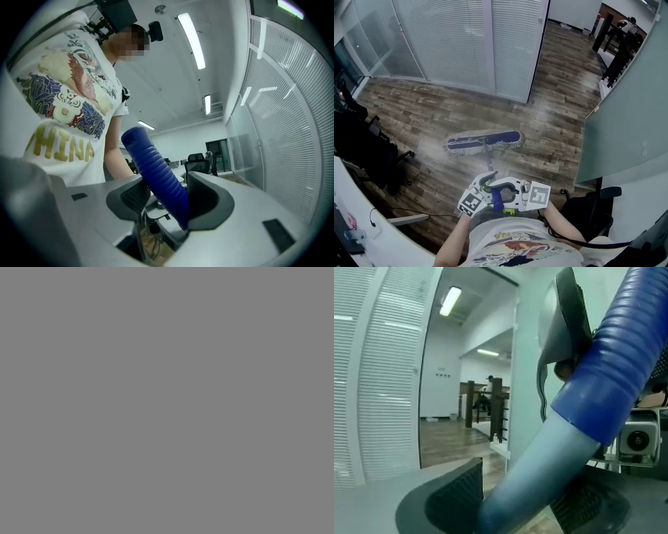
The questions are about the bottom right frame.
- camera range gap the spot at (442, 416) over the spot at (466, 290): 1.6 metres
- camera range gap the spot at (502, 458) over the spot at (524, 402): 0.9 metres
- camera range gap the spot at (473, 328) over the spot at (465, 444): 1.2 metres
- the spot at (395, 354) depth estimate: 1.0 metres
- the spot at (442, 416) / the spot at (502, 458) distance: 3.4 metres
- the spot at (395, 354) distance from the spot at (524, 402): 1.3 metres
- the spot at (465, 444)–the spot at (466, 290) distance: 4.0 metres
